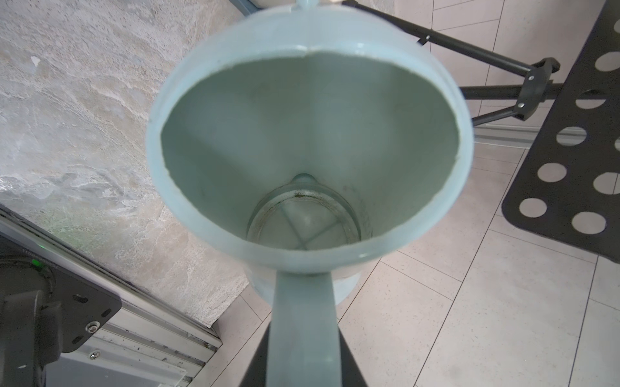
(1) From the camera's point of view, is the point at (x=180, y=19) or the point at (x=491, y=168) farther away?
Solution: the point at (x=491, y=168)
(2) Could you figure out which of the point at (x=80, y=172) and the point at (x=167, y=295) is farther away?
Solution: the point at (x=167, y=295)
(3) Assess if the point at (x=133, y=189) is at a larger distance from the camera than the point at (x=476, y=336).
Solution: no
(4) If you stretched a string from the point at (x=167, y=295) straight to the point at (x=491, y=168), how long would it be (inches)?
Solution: ~27.3 inches
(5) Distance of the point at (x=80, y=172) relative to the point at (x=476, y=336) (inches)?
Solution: ~21.6 inches
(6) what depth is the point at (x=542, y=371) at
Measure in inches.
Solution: ~11.1 inches
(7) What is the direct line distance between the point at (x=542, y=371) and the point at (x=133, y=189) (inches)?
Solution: ~22.1 inches
